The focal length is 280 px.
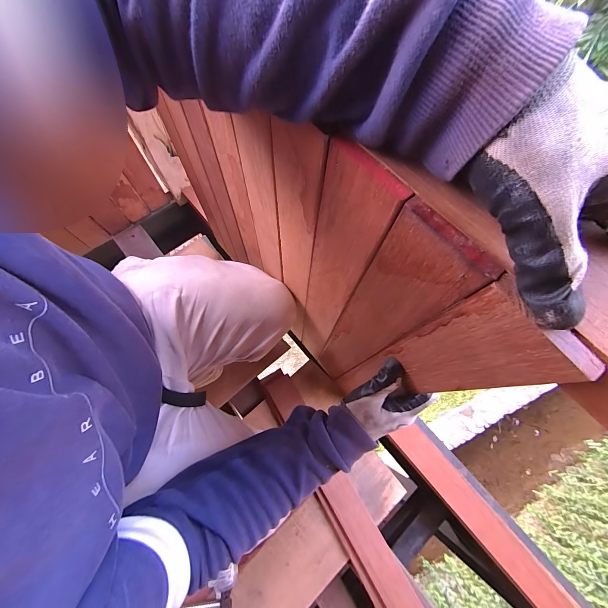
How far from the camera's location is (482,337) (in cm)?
18.4

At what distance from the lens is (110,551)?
218 mm

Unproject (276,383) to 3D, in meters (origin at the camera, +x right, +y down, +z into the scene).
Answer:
(-0.069, 0.200, 0.707)

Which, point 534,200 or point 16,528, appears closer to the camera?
point 534,200

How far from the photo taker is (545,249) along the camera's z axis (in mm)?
128

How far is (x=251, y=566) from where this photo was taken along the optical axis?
60.8 centimetres

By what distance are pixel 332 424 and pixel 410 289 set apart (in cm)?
22.1

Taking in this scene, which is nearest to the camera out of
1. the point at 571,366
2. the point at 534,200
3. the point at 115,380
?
the point at 534,200

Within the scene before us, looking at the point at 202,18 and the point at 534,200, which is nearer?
the point at 534,200

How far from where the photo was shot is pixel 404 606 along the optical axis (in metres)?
0.58

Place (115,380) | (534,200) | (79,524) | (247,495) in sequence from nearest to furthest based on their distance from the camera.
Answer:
(534,200), (79,524), (115,380), (247,495)

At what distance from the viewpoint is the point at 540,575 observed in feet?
1.97

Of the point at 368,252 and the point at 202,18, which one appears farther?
the point at 368,252

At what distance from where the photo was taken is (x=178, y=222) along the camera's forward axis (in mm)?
1190

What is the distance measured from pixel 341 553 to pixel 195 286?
2.162 ft

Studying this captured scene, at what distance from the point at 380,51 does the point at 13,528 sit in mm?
321

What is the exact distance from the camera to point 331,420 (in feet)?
1.18

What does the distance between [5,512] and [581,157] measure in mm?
337

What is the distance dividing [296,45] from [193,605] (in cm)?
85.4

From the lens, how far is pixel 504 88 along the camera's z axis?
11.7 centimetres

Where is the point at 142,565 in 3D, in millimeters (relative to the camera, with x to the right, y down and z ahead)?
(-138, 224, 240)

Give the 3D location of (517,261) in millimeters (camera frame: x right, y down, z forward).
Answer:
(105, -21, 138)

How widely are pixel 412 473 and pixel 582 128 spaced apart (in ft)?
3.32
